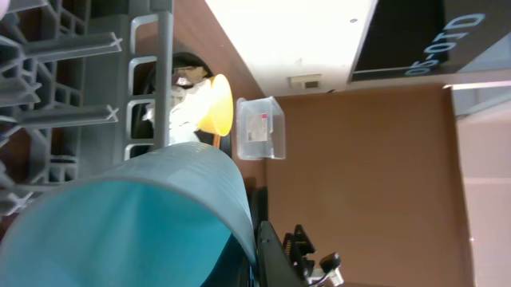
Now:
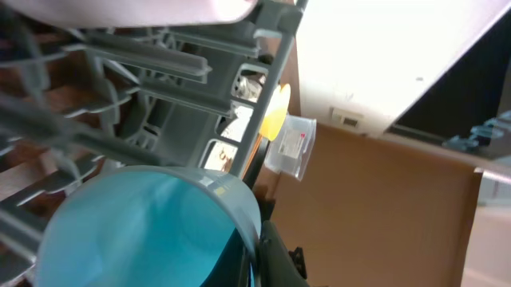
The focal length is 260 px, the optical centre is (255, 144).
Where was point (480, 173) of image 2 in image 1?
[448, 88]
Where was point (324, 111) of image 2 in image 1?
[283, 83]
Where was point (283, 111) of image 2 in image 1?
[226, 102]
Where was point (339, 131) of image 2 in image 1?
[306, 97]
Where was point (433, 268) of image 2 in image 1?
[436, 192]
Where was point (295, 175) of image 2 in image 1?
[272, 157]
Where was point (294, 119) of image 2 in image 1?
[252, 103]
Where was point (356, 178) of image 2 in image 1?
[337, 135]
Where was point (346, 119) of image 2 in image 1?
[306, 84]
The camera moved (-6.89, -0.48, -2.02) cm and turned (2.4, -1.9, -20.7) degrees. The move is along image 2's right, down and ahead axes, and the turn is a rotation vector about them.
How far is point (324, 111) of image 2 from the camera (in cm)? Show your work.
Same point in image 1: (283, 83)
Lens distortion: small
Without the rotation = (283, 83) rotated by (-2.4, 1.9, 20.7) degrees = (309, 109)
Parallax in x = 309 - 324 = -15 px
Pixels from centre = 309 - 255 = 54 px
Depth = (focal length * move right - pixels from centre * move ahead) / parallax = (260 * (-6.89) - 54 * (-2.02)) / (-15) = (-1791.4 - (-109.08)) / (-15) = -1682.32 / (-15) = 112.2 cm
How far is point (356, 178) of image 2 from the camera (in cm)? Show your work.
Same point in image 1: (337, 135)
Lens distortion: small
Without the rotation = (337, 135) rotated by (-2.4, 1.9, 20.7) degrees = (342, 177)
Parallax in x = 342 - 356 = -14 px
Pixels from centre = 342 - 255 = 87 px
Depth = (focal length * move right - pixels from centre * move ahead) / parallax = (260 * (-6.89) - 87 * (-2.02)) / (-14) = (-1791.4 - (-175.74)) / (-14) = -1615.66 / (-14) = 115.4 cm
